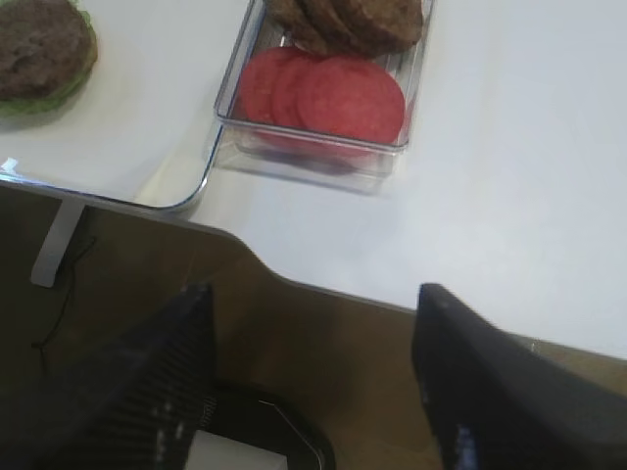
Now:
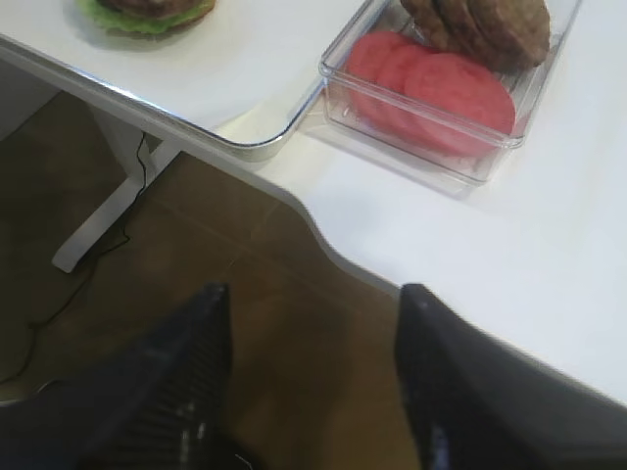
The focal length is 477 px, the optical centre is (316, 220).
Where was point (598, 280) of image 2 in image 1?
[499, 237]
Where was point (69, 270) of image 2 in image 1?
[50, 285]
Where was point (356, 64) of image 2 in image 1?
[248, 94]
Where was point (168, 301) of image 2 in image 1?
[154, 286]
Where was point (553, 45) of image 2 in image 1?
[426, 15]
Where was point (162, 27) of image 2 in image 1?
[54, 101]
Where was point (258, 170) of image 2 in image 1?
[189, 218]
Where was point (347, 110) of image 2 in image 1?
[253, 135]
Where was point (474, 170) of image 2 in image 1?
[380, 165]
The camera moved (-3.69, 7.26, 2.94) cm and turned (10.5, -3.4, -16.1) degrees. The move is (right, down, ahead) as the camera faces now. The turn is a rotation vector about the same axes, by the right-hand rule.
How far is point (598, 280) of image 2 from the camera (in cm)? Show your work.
In image 1: (499, 237)
Lens distortion: small
Without the rotation = (499, 237) rotated by (-10.5, 3.4, 16.1) degrees = (514, 384)
Shift in y = 384 - 280 = 104 px
Pixels from centre = 384 - 220 = 164 px
Depth = (focal length * move down - pixels from centre * move ahead) / shift = (477 * 7.26 - 164 * 2.94) / 104 = (3463.02 - 482.16) / 104 = 2980.86 / 104 = 28.7 cm
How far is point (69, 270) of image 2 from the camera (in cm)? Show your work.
In image 1: (50, 285)
Lens distortion: small
Without the rotation = (50, 285) rotated by (-10.5, 3.4, 16.1) degrees = (59, 299)
Shift in y = 299 - 270 = 29 px
Pixels from centre = 299 - 220 = 79 px
Depth = (focal length * move down - pixels from centre * move ahead) / shift = (477 * 7.26 - 79 * 2.94) / 29 = (3463.02 - 232.26) / 29 = 3230.76 / 29 = 111.4 cm
